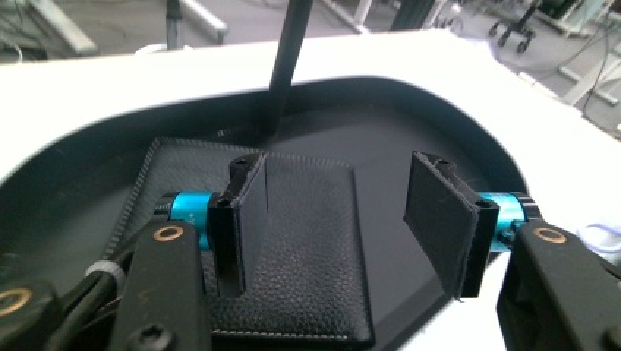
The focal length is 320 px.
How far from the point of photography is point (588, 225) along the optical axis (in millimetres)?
248

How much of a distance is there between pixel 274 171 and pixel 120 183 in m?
0.08

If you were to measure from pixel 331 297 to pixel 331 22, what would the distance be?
2.16 meters

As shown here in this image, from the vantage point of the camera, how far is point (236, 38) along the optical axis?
153.3 cm

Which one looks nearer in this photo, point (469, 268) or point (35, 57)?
point (469, 268)

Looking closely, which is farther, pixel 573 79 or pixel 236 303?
pixel 573 79

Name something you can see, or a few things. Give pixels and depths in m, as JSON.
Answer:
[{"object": "black leather wallet", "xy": [308, 249], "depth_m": 0.152}, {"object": "black oval tray", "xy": [456, 123], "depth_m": 0.256}, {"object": "black post", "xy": [289, 60], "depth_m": 0.172}]

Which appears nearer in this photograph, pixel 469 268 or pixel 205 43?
pixel 469 268

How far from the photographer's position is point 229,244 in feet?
0.26

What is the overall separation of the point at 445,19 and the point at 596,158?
8.555 ft

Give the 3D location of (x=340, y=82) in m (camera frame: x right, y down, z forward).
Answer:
(0.022, -0.069, 0.236)

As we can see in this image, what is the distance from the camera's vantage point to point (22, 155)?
0.16m

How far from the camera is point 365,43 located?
14.83 inches

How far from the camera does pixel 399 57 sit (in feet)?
1.20

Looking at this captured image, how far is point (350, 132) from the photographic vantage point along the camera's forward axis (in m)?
0.24

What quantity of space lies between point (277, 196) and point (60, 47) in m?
1.43

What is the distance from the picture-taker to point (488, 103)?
1.148 ft

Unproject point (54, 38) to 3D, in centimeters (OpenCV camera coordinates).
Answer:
(-95.9, -51.4, 118.3)
